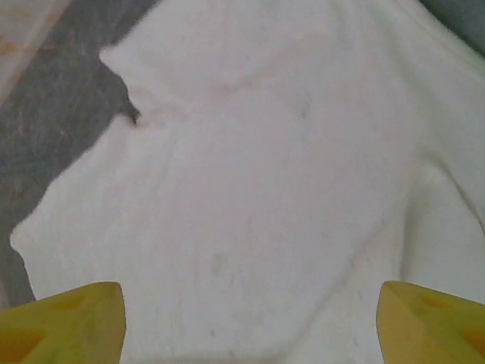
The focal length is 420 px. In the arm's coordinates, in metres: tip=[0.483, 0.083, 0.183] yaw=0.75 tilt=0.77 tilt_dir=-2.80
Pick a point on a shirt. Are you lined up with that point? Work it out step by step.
Shirt: at (298, 170)
Where the gripper would land, going straight down: (457, 174)
Error right in the picture ~ -0.095 m
Error up in the picture ~ -0.013 m
Picture right, in the arm's axes = (cos(yaw), sin(yaw)) = (cos(0.75), sin(0.75)) = (0.732, 0.682)
Picture up, in the arm's axes = (-sin(yaw), cos(yaw)) = (-0.682, 0.732)
Move = error right * picture right + error up * picture up = -0.095 * (0.732, 0.682) + (-0.013) * (-0.682, 0.732) = (-0.061, -0.074) m
Target = tip + move = (0.483, 0.083) + (-0.061, -0.074) = (0.422, 0.009) m
Length of the move = sqrt((-0.061)**2 + (-0.074)**2) = 0.096 m
Lined up (within 0.02 m)? 0.096 >= 0.02, so no
